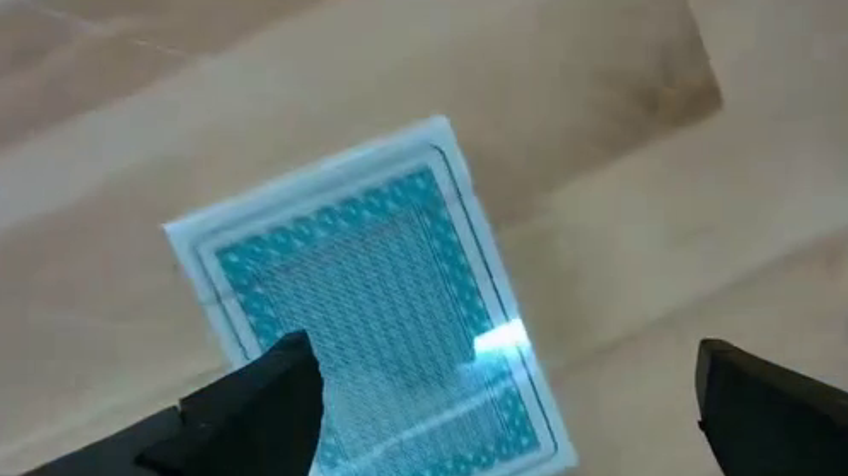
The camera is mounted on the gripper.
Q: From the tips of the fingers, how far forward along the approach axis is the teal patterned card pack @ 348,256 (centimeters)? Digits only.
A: 2.8
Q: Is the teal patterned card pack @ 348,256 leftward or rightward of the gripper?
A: left
